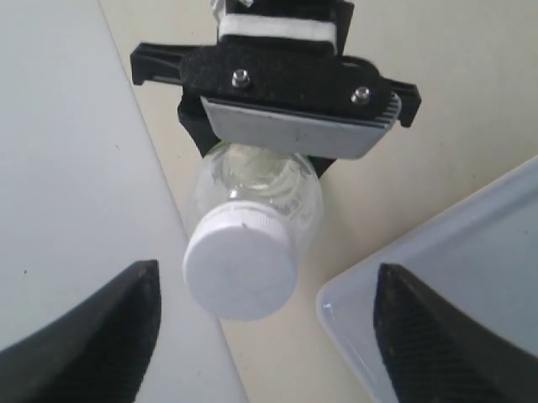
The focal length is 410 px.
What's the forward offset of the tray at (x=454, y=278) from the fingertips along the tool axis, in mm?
about 156 millimetres
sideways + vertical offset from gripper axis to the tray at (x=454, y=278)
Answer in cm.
13.3 centimetres right; 9.8 centimetres down
